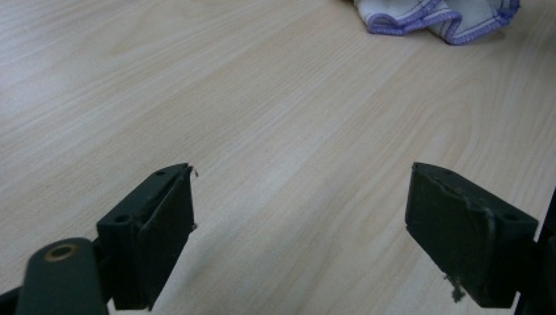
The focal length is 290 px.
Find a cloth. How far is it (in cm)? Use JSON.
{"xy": [460, 20], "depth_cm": 20.9}
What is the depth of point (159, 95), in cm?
15.9
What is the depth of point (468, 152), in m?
0.164
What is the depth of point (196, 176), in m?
0.135
